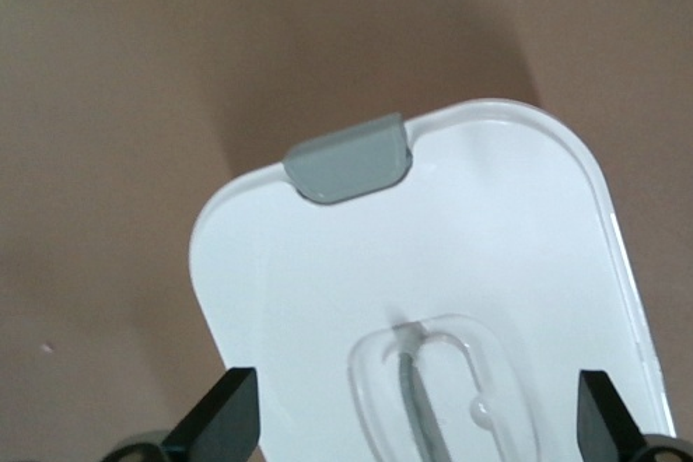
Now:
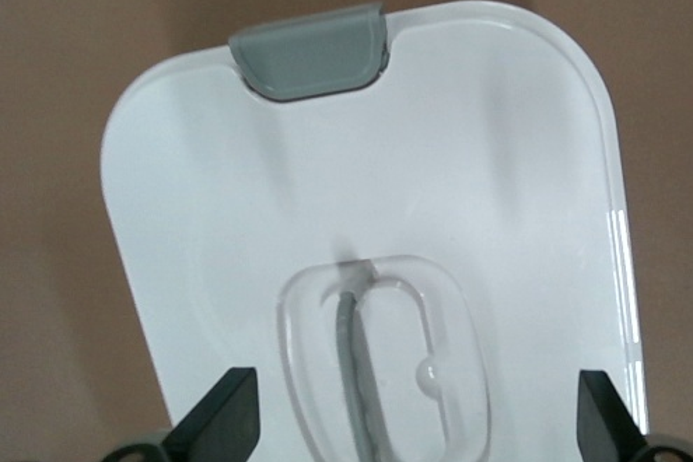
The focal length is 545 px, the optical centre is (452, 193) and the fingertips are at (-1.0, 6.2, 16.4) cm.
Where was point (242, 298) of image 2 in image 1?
[318, 366]
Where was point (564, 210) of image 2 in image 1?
[573, 262]
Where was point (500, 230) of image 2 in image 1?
[521, 285]
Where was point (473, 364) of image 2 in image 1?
[517, 397]
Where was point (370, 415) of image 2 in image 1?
[437, 451]
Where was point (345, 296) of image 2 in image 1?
[403, 356]
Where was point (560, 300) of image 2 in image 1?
[581, 335]
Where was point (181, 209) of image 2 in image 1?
[259, 299]
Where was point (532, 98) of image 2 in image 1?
[533, 176]
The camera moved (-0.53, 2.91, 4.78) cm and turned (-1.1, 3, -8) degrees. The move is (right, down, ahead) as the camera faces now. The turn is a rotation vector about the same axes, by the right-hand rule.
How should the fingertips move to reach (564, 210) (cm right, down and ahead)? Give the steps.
Match in image 1: (573, 262)
Lens distortion: small
With the camera's turn undone = (573, 262) rotated by (1.1, -3, 8) degrees = (533, 265)
Disparity in y = 265 - 210 = 55 px
Pixels from centre = 265 - 193 = 72 px
Depth = (focal length * move down - pixels from centre * move ahead) / disparity = (545 * 2.91 - 72 * 4.78) / 55 = (1585.95 - 344.16) / 55 = 1241.79 / 55 = 22.6 cm
Right of the camera = (x - centre x) * depth / focal length = (564 - 452) * 22.6 / 545 = 4.6 cm
Down from the camera = (y - centre y) * depth / focal length = (210 - 193) * 22.6 / 545 = 0.7 cm
Offset = (right, down, depth) - fingertips = (4.6, 0.7, 22.6) - (-1.0, 6.2, 16.4) = (5.6, -5.5, 6.2) cm
Between the fingers? no
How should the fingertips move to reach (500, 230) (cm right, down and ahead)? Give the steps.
Match in image 1: (521, 285)
Lens distortion: small
With the camera's turn undone = (521, 285) rotated by (1.1, -3, 8) degrees = (479, 281)
Disparity in y = 281 - 230 = 51 px
Pixels from centre = 281 - 193 = 88 px
Depth = (focal length * move down - pixels from centre * move ahead) / disparity = (545 * 2.91 - 88 * 4.78) / 51 = (1585.95 - 420.64) / 51 = 1165.31 / 51 = 22.8 cm
Right of the camera = (x - centre x) * depth / focal length = (500 - 452) * 22.8 / 545 = 2.0 cm
Down from the camera = (y - centre y) * depth / focal length = (230 - 193) * 22.8 / 545 = 1.5 cm
Offset = (right, down, depth) - fingertips = (2.0, 1.5, 22.8) - (-1.0, 6.2, 16.4) = (3.0, -4.7, 6.4) cm
Between the fingers? no
